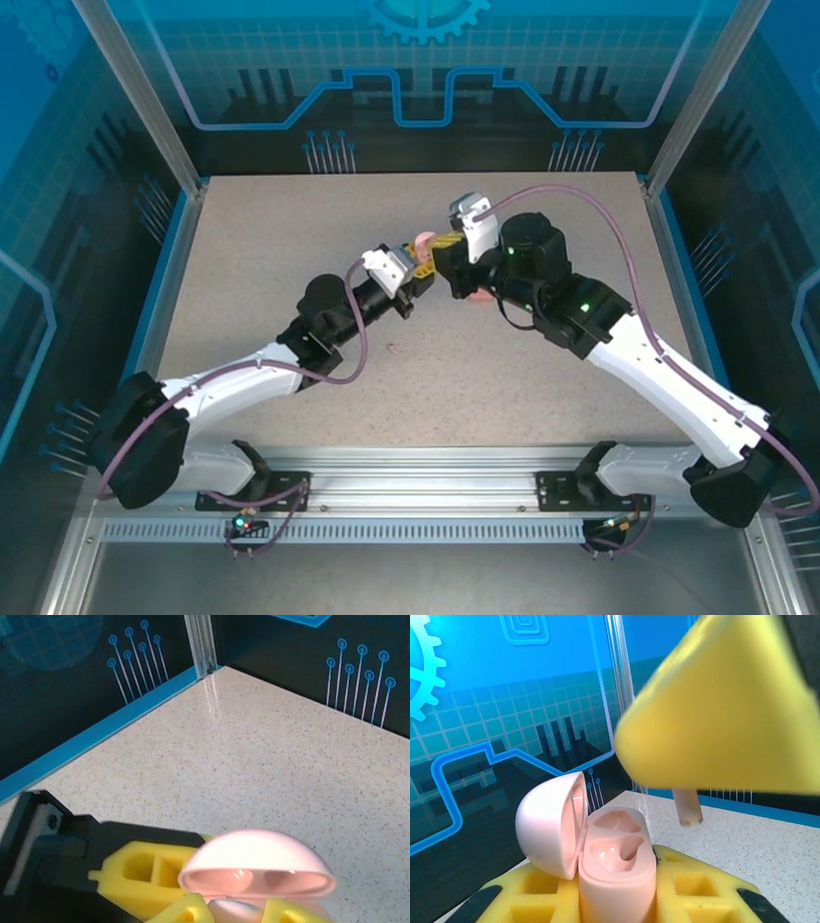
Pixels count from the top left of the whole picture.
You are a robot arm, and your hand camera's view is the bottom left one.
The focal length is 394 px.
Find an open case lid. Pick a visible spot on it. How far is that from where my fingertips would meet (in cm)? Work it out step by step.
Where the fingertips would meet: pixel (240, 921), depth ≈ 9.3 cm
Open case lid: pixel (259, 867), depth ≈ 11.0 cm
Forward = object depth − fingertip depth = 11.0 − 9.3 = 1.7 cm
Right of the fingertips ≈ 0.5 cm
Down from the fingertips ≈ -0.9 cm
Straight-line distance = √(forward² + right² + down²) = √(1.7² + 0.5² + (-0.9)²) = 2.0 cm
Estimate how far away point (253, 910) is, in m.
0.087
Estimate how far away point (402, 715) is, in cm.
63.0
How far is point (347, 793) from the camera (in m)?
0.573
